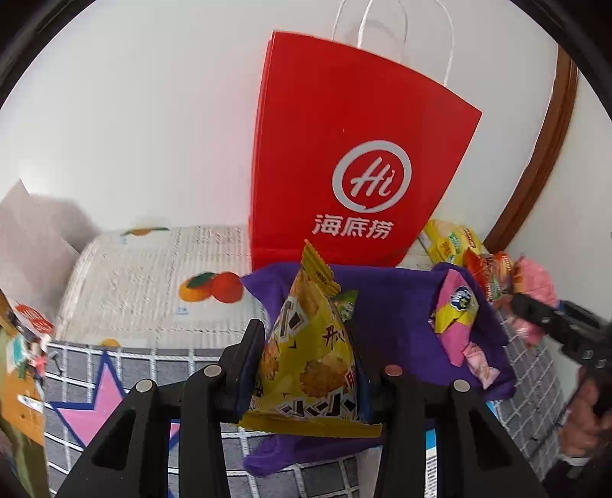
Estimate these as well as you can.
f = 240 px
closer one (the surface at (x=256, y=141), the surface at (x=195, y=408)) = the surface at (x=195, y=408)
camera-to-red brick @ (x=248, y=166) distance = no red brick in this image
can see the purple cloth = yes
camera-to-yellow bag @ (x=312, y=356) distance = 78 mm
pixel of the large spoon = large spoon not visible
the red paper bag @ (x=352, y=169) camera range = 199 mm
